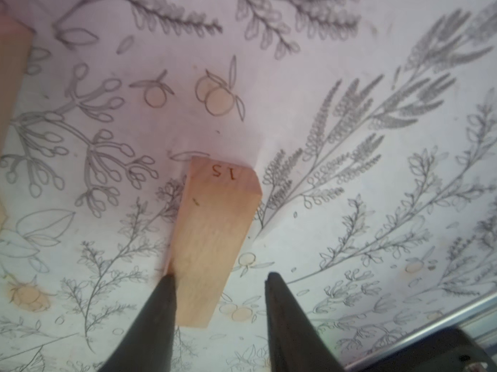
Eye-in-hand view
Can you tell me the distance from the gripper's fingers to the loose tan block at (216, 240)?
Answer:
about 0.9 inches
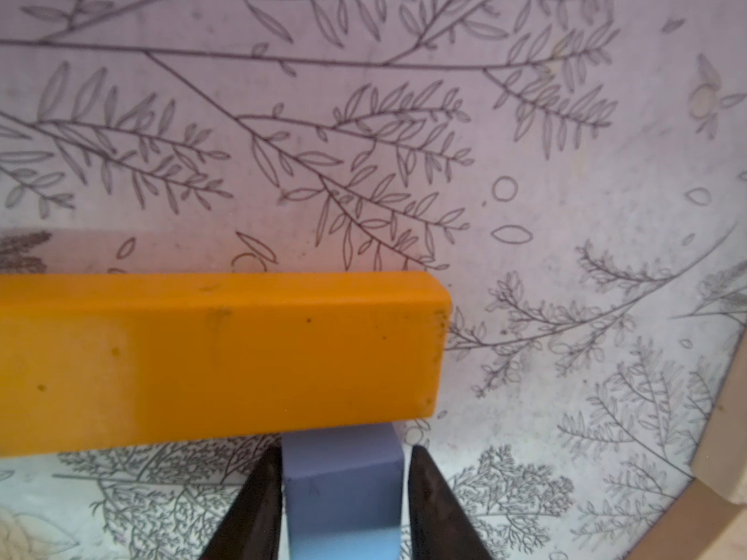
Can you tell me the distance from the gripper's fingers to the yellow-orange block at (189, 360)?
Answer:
about 2.0 inches
